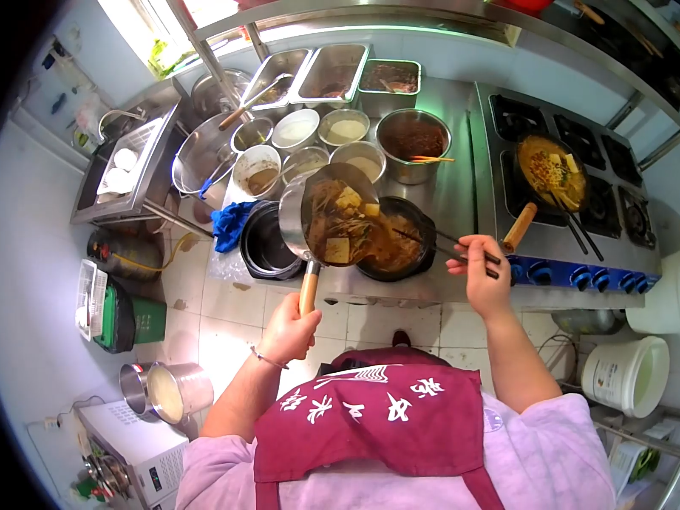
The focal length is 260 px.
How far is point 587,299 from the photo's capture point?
0.553 m

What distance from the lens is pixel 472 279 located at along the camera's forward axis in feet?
0.983

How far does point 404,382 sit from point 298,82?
0.803 m

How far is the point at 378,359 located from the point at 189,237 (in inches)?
73.96

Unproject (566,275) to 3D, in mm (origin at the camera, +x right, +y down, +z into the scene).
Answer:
(553, 45, 465)

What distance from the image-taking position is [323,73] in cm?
71.9

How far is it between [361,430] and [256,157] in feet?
2.314

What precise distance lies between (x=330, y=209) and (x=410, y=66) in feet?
1.979

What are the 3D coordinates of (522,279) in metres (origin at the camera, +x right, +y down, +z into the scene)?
(0.421, 0.054, 0.500)

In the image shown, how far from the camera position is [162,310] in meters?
1.748

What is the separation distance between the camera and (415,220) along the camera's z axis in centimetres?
56.1

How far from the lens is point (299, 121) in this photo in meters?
0.716

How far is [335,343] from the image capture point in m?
1.410

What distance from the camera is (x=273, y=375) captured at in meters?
0.331

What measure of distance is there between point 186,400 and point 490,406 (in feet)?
5.444

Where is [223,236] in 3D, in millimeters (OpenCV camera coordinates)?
(-332, -55, 692)

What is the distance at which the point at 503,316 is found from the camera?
289 millimetres
